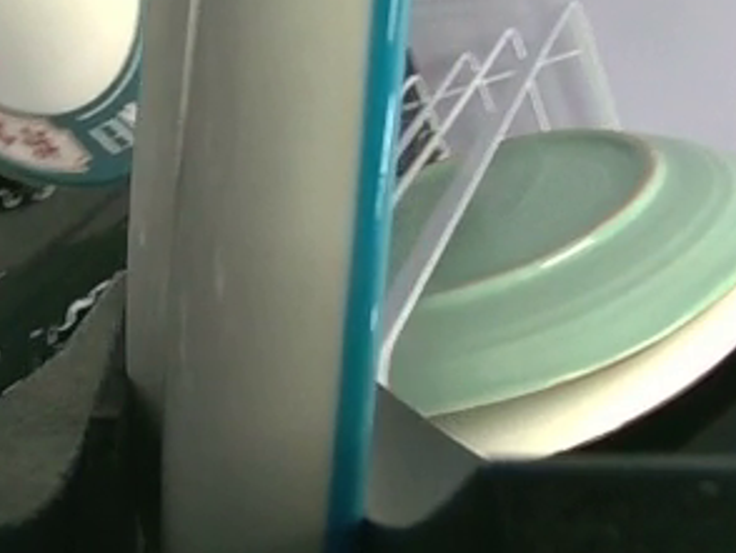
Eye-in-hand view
Prompt: What depth would a depth sensor at the camera report for pixel <231, 436>?
Response: ~7.0 cm

Prompt: Camera-to-pixel <209, 73> range?
Response: ~6.8 cm

Prompt: What is the distance between pixel <231, 449> and pixel <209, 73>, measured point to point?
Response: ~2.7 cm

Prompt: Give me the range from the camera to pixel <481, 108>.
Response: ~65.8 cm

Prompt: What's the distance from my viewpoint to pixel <594, 434>?
Response: ~28.5 cm

Prompt: what depth is pixel <291, 63> at
Response: ~6.6 cm

Prompt: Pixel <481, 108> from pixel <291, 63>, distance?
Response: ~60.6 cm

